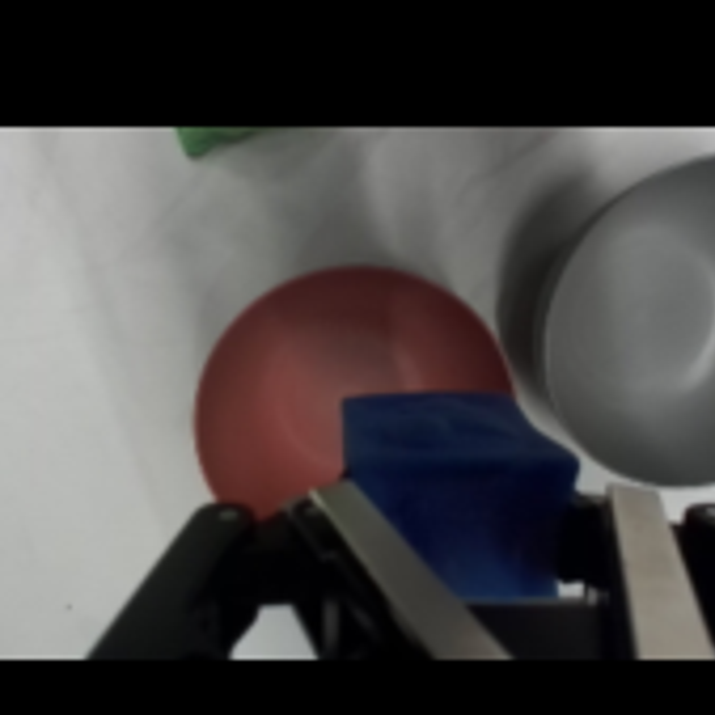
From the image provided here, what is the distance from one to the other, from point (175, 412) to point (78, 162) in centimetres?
15.5

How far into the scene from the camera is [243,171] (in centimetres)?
30.2

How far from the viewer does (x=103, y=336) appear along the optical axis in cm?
31.3

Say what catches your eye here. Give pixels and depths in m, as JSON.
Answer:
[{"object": "grey bowl", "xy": [674, 323], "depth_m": 0.329}, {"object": "pink bowl", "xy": [306, 387], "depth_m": 0.322}, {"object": "blue cube", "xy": [459, 488], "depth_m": 0.122}]

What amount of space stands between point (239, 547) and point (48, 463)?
11.44 inches

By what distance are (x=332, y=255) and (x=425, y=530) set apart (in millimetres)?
219

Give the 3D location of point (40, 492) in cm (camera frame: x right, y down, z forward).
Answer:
(-21.2, 9.0, 32.7)

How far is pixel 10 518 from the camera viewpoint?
32.9 cm

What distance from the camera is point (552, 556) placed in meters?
0.12

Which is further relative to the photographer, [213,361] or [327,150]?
[327,150]

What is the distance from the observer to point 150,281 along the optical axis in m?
0.31

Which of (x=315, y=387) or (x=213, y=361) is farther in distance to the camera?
(x=315, y=387)

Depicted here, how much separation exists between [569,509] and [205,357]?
0.811ft

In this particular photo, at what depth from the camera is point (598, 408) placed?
329 mm

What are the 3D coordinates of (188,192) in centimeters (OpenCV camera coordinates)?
(-9.8, -9.6, 30.2)

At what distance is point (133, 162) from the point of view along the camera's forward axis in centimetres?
29.7

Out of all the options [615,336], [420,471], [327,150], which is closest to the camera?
[420,471]

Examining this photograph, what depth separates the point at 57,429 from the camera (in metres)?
0.32
